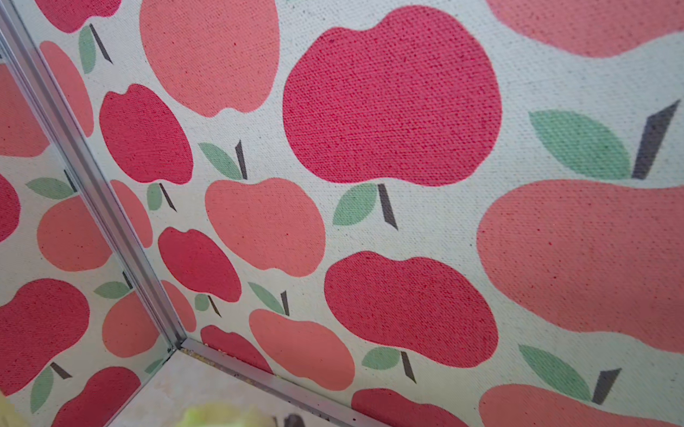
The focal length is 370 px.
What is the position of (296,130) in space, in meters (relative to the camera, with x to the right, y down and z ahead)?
(-0.048, -0.077, 0.361)

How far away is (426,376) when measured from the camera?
441 millimetres

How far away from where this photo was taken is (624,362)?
0.330m

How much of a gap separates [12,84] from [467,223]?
623 millimetres

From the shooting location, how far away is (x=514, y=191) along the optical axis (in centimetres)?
30.3

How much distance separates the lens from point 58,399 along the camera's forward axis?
1.743 ft

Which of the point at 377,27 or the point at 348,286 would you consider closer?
the point at 377,27

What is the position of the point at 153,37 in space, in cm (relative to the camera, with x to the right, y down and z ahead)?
(-21.0, -18.3, 38.1)

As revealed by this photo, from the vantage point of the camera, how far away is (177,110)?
0.416m

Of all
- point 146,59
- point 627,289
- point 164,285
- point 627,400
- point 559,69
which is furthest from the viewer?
point 164,285

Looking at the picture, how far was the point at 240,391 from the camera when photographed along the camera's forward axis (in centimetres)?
56.9

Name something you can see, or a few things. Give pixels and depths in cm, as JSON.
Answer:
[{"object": "apple-print wall", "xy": [391, 98], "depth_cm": 30.9}]

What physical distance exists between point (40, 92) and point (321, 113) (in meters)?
0.451

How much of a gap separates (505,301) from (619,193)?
0.396 feet

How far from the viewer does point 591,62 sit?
250mm

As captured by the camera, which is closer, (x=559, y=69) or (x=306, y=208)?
(x=559, y=69)

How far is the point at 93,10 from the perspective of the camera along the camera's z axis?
39.6cm

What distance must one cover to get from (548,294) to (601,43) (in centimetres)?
17.9
